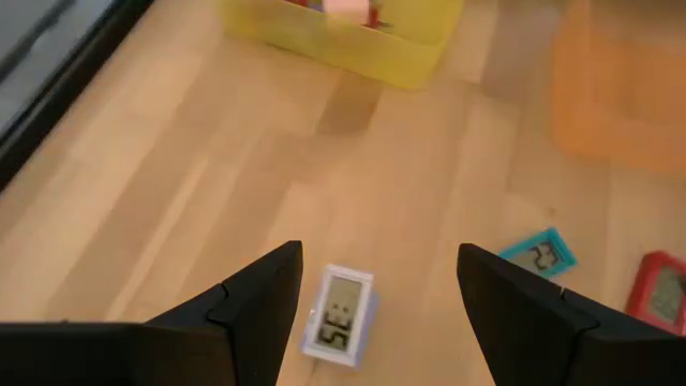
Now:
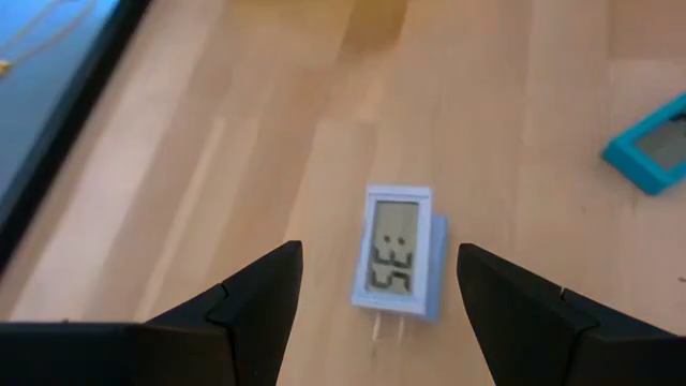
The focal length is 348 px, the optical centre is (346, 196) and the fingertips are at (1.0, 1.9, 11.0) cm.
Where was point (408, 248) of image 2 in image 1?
[350, 315]
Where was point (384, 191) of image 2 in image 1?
[339, 270]
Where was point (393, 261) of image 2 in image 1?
[338, 324]
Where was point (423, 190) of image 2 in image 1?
[367, 275]
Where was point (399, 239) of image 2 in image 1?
[344, 308]
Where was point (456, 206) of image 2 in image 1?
[386, 290]
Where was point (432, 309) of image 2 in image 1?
[358, 362]
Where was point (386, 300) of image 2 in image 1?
[327, 352]
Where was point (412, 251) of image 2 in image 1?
[352, 318]
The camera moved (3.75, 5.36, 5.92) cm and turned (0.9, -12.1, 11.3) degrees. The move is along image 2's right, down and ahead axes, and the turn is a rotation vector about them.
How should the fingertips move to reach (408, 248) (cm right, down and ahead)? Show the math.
Match in image 1: (350, 315)
Lens distortion: small
With the camera's turn undone = (350, 315) rotated by (-0.9, 12.1, -11.3) degrees = (450, 314)
Parallax in y = 314 - 248 = 66 px
Pixels from centre = 314 - 196 = 118 px
Depth = (focal length · move down - pixels from centre · move ahead) / parallax = (348 · 5.36 - 118 · 5.92) / 66 = (1865.28 - 698.56) / 66 = 1166.72 / 66 = 17.7 cm
Right of the camera = (x - centre x) · depth / focal length = (408 - 346) · 17.7 / 348 = 3.2 cm
Down from the camera = (y - centre y) · depth / focal length = (248 - 196) · 17.7 / 348 = 2.6 cm
Offset = (right, down, depth) - fingertips = (3.2, 2.6, 17.7) - (1.0, 1.9, 11.0) = (2.2, 0.7, 6.7) cm
Between the fingers? no
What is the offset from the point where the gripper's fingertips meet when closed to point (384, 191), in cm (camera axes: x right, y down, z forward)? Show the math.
Match in image 1: (339, 270)
Lens distortion: small
With the camera's turn undone = (339, 270) rotated by (-0.9, 12.1, -11.3) degrees = (429, 270)
Parallax in y = 270 - 191 = 79 px
Pixels from centre = 270 - 196 = 74 px
Depth = (focal length · move down - pixels from centre · move ahead) / parallax = (348 · 5.36 - 74 · 5.92) / 79 = (1865.28 - 438.08) / 79 = 1427.2 / 79 = 18.1 cm
Right of the camera = (x - centre x) · depth / focal length = (384 - 346) · 18.1 / 348 = 2.0 cm
Down from the camera = (y - centre y) · depth / focal length = (191 - 196) · 18.1 / 348 = -0.3 cm
Offset = (right, down, depth) - fingertips = (2.0, -0.3, 18.1) - (1.0, 1.9, 11.0) = (1.0, -2.2, 7.1) cm
Between the fingers? no
